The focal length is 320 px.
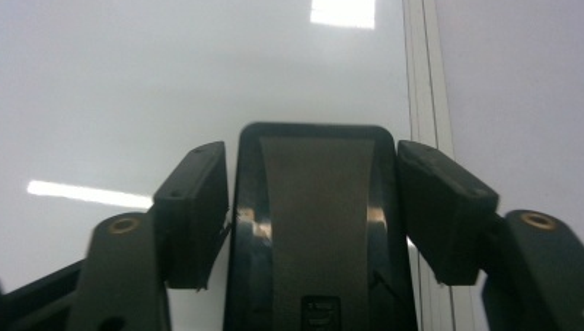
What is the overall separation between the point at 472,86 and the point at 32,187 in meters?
0.207

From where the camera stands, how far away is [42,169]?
0.125 metres

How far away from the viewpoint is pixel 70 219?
0.119 m

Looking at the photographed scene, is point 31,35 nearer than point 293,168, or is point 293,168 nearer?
point 293,168

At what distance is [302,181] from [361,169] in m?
0.018

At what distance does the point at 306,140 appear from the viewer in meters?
0.094

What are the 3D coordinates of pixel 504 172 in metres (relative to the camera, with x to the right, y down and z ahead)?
(0.098, 0.003, 0.146)

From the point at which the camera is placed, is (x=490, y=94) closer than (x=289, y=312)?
No

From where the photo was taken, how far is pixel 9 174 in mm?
123

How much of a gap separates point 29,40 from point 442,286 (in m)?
0.209

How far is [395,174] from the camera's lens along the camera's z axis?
0.303ft

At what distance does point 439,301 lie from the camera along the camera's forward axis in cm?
11.1

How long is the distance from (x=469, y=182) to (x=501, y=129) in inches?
4.15

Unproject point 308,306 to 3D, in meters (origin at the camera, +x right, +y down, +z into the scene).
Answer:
(0.004, 0.033, 0.074)

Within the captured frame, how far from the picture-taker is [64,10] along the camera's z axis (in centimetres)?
15.9

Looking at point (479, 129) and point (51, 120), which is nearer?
point (51, 120)

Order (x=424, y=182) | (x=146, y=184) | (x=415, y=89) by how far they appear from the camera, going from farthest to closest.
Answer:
(x=415, y=89) > (x=146, y=184) > (x=424, y=182)

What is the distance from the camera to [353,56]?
0.162 m

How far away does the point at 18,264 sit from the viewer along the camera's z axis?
0.363 feet

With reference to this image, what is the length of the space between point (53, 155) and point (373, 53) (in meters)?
0.154

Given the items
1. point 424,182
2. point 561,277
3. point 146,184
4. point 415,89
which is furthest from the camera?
point 415,89

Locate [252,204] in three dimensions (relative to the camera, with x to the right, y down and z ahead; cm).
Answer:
(-1.1, 1.1, 8.5)

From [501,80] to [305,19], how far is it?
11.0 cm
